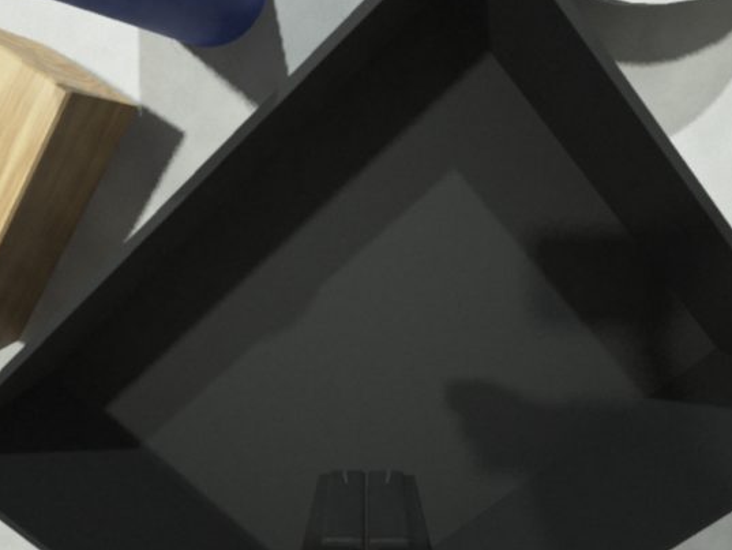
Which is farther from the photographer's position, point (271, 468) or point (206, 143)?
point (271, 468)

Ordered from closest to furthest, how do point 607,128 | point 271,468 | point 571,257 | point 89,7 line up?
point 89,7 < point 607,128 < point 571,257 < point 271,468

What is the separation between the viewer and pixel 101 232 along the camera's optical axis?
19.8 centimetres

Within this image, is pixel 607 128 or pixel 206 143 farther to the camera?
pixel 206 143

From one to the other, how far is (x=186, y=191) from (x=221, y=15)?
0.207 ft

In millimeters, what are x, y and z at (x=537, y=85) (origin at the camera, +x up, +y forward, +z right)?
(72, 163, 65)

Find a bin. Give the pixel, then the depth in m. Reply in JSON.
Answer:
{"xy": [405, 322], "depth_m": 0.208}

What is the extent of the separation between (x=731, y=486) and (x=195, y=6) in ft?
0.808

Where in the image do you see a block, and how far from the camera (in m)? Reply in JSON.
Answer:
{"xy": [2, 182], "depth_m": 0.148}

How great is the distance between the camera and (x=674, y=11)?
0.176 metres

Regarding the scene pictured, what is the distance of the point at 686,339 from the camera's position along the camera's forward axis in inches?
8.28

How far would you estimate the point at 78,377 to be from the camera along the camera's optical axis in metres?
0.214

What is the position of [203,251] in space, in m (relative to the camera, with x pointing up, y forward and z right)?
(0.011, 0.198, -0.075)

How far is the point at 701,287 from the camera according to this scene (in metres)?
0.175

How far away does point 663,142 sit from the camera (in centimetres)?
12.7

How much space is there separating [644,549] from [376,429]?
117 mm

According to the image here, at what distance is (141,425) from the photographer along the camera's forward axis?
0.727 ft

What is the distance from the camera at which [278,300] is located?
0.204 meters

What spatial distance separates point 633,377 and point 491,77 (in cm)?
15.8
